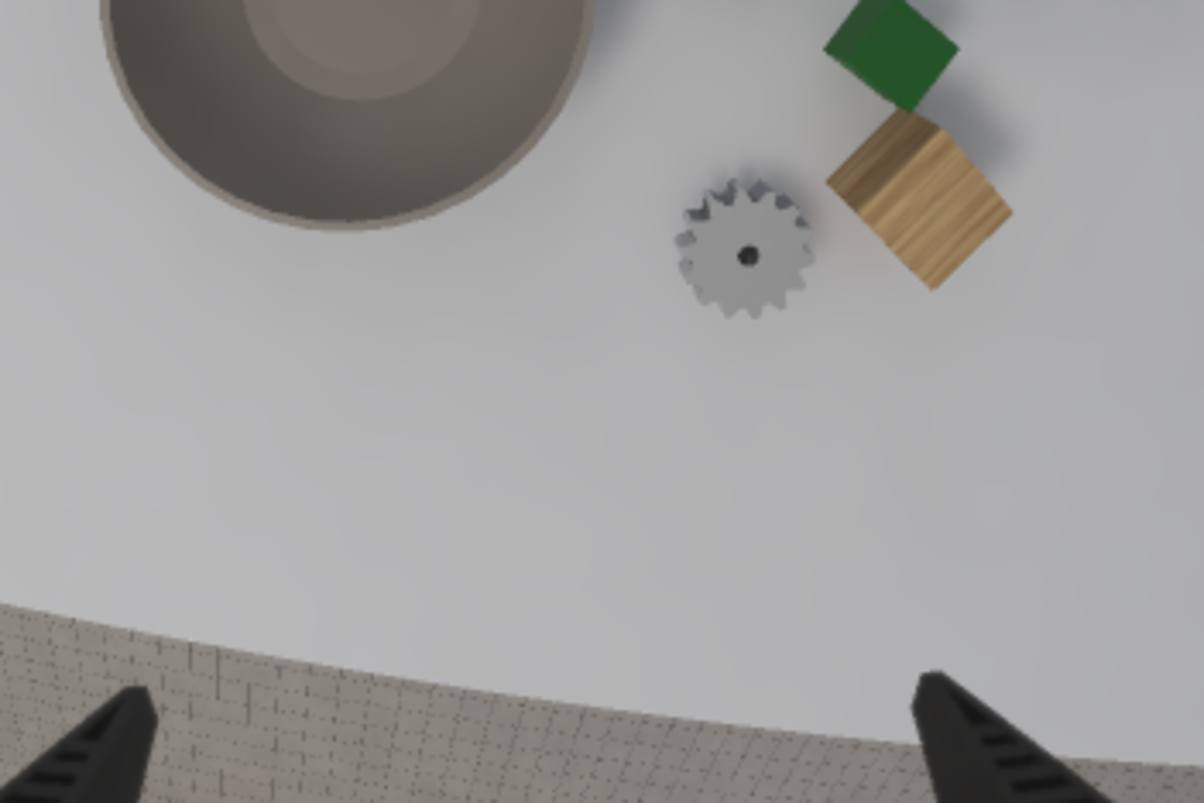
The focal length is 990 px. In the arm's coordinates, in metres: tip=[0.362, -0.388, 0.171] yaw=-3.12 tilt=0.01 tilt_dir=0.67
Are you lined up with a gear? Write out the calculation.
Gear: at (763, 255)
Spot straight below the gripper: (529, 181)
Error right in the picture: about 0.074 m
Error up in the picture: about -0.021 m
Picture right, in the arm's axes = (cos(yaw), sin(yaw)) = (cos(-3.12), sin(-3.12)) = (-1.000, -0.022)
Picture up, in the arm's axes = (-sin(yaw), cos(yaw)) = (0.022, -1.000)
Move = error right * picture right + error up * picture up = 0.074 * (-1.000, -0.022) + (-0.021) * (0.022, -1.000) = (-0.074, 0.019) m
Target = tip + move = (0.362, -0.388) + (-0.074, 0.019) = (0.288, -0.369) m
Distance to move = sqrt((-0.074)^2 + 0.019^2) = 0.076 m
Lined up (within 0.02 m)? 0.076 >= 0.02, so no
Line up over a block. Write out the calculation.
Block: at (921, 197)
Spot straight below the gripper: (529, 181)
Error right in the picture: about 0.115 m
Error up in the picture: about 0.008 m
Picture right, in the arm's axes = (cos(yaw), sin(yaw)) = (cos(-3.12), sin(-3.12)) = (-1.000, -0.022)
Picture up, in the arm's axes = (-sin(yaw), cos(yaw)) = (0.022, -1.000)
Move = error right * picture right + error up * picture up = 0.115 * (-1.000, -0.022) + 0.008 * (0.022, -1.000) = (-0.115, -0.011) m
Target = tip + move = (0.362, -0.388) + (-0.115, -0.011) = (0.247, -0.399) m
Distance to move = sqrt((-0.115)^2 + (-0.011)^2) = 0.116 m
Lined up already (within 0.02 m)? 0.116 >= 0.02, so no
